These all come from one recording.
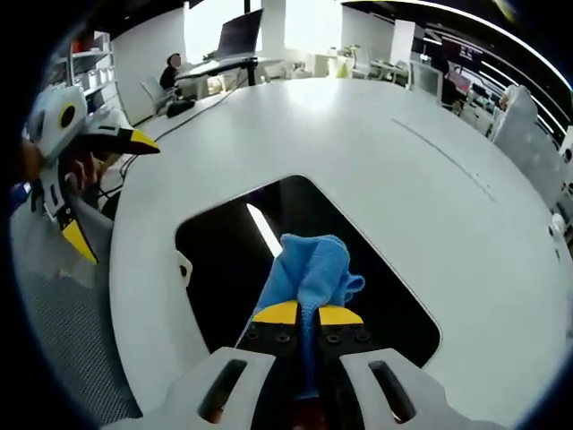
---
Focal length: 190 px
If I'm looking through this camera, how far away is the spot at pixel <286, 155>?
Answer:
Around 0.249 m
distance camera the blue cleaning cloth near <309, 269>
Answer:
Around 0.116 m
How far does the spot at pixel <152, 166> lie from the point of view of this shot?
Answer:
Around 0.251 m
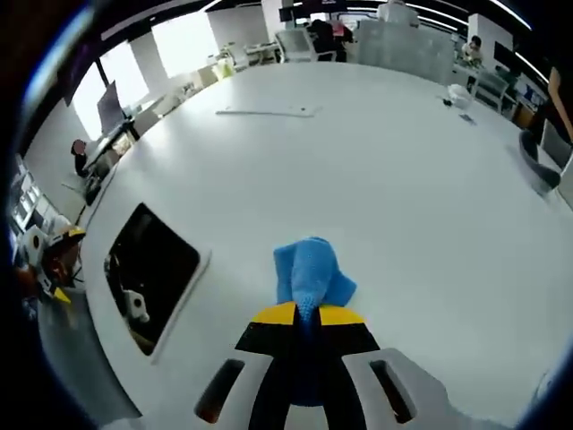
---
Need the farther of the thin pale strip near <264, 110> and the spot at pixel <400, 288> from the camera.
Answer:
The thin pale strip near <264, 110>
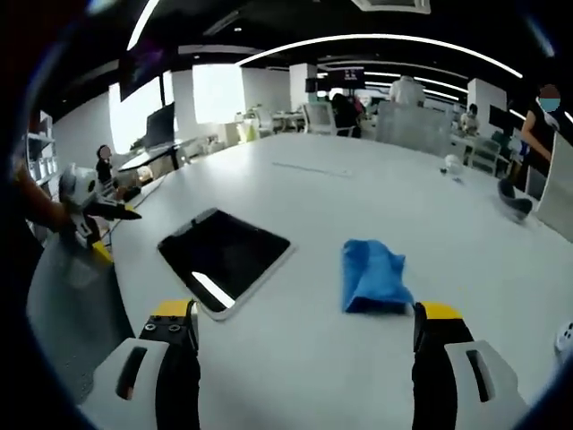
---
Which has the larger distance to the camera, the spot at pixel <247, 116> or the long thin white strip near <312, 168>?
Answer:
The spot at pixel <247, 116>
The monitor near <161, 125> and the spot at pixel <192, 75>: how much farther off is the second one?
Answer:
Around 2.657 m
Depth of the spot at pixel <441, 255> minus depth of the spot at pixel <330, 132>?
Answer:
Around -1.806 m
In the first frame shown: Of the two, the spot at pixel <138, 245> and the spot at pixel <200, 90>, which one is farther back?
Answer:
The spot at pixel <200, 90>
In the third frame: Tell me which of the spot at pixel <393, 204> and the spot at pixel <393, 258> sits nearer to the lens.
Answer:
The spot at pixel <393, 258>
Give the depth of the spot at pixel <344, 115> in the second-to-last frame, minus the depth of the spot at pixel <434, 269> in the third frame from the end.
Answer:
0.171 m
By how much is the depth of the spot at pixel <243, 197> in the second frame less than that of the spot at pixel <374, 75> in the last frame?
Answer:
4.264 m
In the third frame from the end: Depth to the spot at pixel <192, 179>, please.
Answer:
Around 0.221 m
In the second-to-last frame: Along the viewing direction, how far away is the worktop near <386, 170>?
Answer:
Around 0.225 m
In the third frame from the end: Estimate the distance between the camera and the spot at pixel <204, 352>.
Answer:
Around 0.105 m
